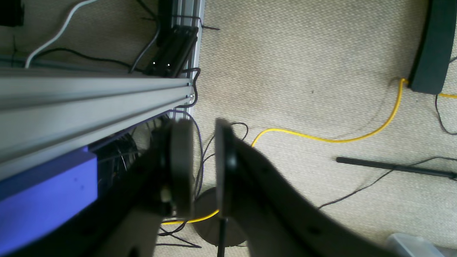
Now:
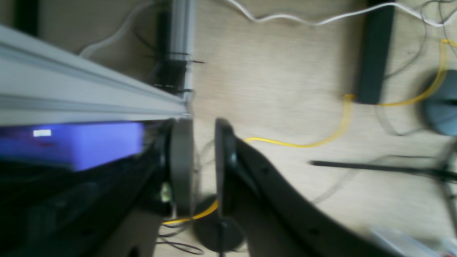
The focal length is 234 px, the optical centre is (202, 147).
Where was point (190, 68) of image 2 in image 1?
[201, 37]
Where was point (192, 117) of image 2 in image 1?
[199, 98]
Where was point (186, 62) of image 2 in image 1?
[196, 29]
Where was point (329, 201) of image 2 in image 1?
[351, 203]
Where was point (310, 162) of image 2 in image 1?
[337, 158]
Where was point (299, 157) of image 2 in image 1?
[323, 153]
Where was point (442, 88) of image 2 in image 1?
out of view
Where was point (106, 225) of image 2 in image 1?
on the gripper
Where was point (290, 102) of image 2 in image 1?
[322, 85]
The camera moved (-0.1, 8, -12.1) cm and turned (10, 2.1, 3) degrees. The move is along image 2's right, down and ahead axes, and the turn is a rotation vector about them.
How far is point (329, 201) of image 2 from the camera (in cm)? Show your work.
In image 1: (351, 203)
Lens distortion: small
With the camera's turn undone = (351, 203) rotated by (-10, -2.1, -3) degrees = (351, 238)
Parallax in y = 238 - 201 = 37 px
Pixels from centre = 238 - 147 = 91 px
Depth = (focal length * move down - pixels from centre * move ahead) / parallax = (234 * 8 - 91 * (-12.1)) / 37 = (1872 - (-1101.1)) / 37 = 2973.1 / 37 = 80.4 cm
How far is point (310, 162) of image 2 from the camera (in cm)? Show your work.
In image 1: (337, 158)
Lens distortion: small
With the camera's turn undone = (337, 158) rotated by (-10, -2.1, -3) degrees = (330, 192)
Parallax in y = 192 - 162 = 30 px
Pixels from centre = 192 - 147 = 45 px
Depth = (focal length * move down - pixels from centre * move ahead) / parallax = (234 * 8 - 45 * (-12.1)) / 30 = (1872 - (-544.5)) / 30 = 2416.5 / 30 = 80.5 cm
